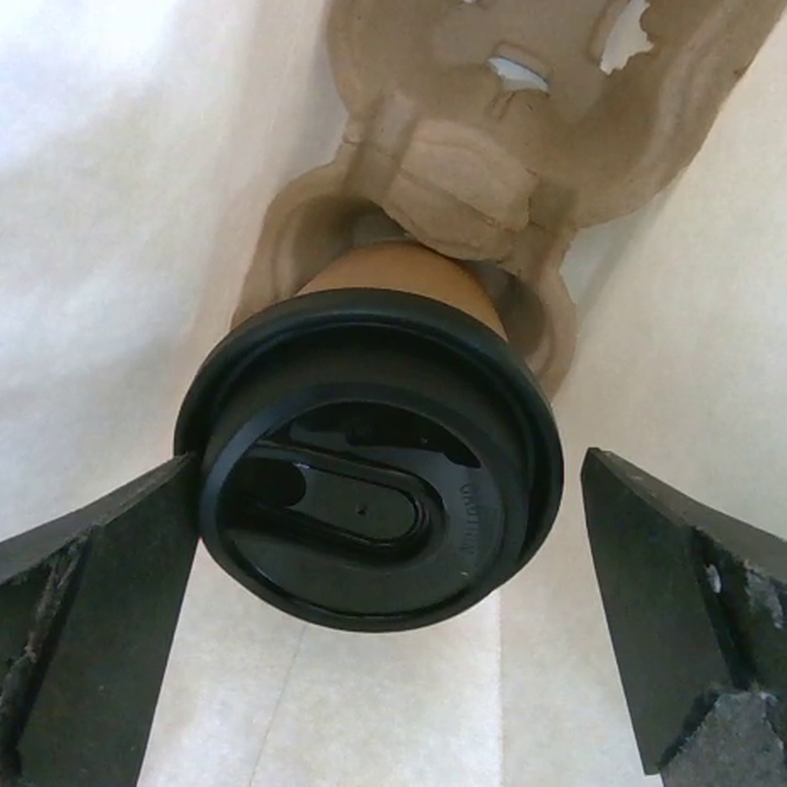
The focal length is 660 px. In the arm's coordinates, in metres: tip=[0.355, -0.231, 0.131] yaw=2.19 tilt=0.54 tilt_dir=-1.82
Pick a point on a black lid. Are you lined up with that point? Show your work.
Black lid: at (357, 509)
Where the gripper would land: (392, 466)
Gap right in the picture ≈ -0.003 m
Gap up in the picture ≈ -0.003 m
Picture right, in the arm's axes = (cos(yaw), sin(yaw)) = (cos(2.19), sin(2.19)) = (-0.580, 0.814)
Picture up, in the arm's axes = (-sin(yaw), cos(yaw)) = (-0.814, -0.580)
Move = gap right * picture right + gap up * picture up = -0.003 * (-0.580, 0.814) + (-0.003) * (-0.814, -0.580) = (0.004, -0.001) m
New position = tip + move = (0.355, -0.231) + (0.004, -0.001) = (0.359, -0.232) m
Distance to move = sqrt(0.004^2 + (-0.001)^2) = 0.004 m
Lined up (within 0.02 m)? 0.004 < 0.02, so yes
